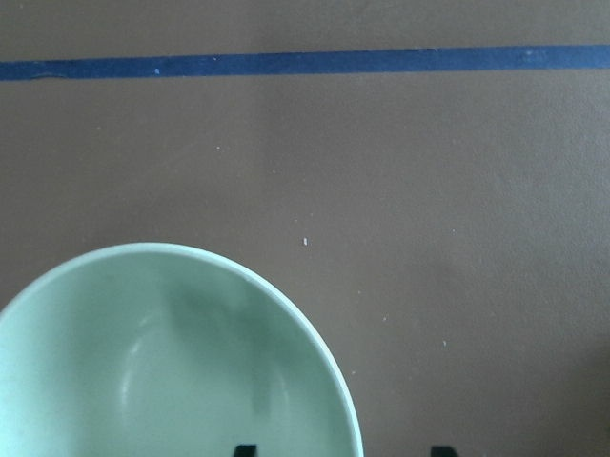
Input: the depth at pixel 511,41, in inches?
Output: Roughly 7.3 inches.
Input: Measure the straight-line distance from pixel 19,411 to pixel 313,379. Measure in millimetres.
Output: Roughly 114 millimetres.
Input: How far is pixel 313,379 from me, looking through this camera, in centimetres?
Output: Roughly 18.0 centimetres.
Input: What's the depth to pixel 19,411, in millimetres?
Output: Roughly 169 millimetres.
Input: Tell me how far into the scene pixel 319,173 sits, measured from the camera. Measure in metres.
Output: Roughly 0.191 metres.
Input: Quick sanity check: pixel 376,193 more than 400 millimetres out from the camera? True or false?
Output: False.
